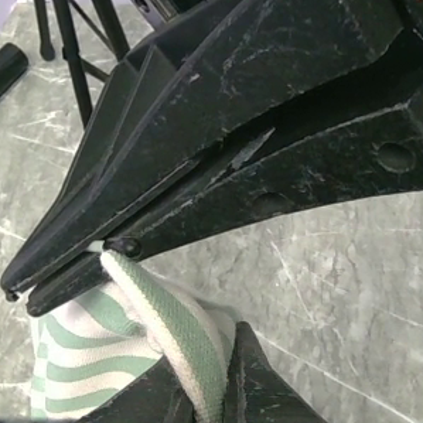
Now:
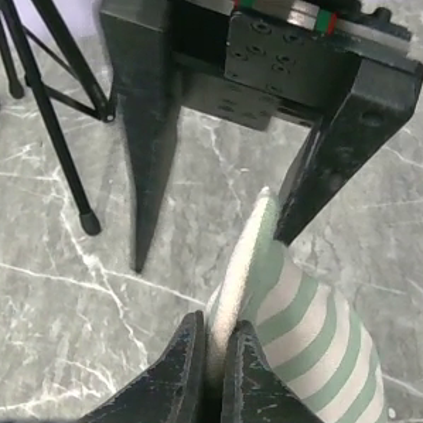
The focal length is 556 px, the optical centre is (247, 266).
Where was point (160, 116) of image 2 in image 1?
moved
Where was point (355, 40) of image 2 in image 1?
moved
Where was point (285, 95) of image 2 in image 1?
moved
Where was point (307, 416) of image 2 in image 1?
on the gripper
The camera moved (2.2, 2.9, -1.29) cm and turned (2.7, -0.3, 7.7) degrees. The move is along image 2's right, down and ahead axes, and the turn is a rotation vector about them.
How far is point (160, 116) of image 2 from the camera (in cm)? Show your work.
In image 1: it moved, so can't triangulate
Depth ≈ 19.3 cm
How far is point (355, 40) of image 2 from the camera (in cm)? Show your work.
In image 1: it moved, so can't triangulate
Depth ≈ 16.4 cm
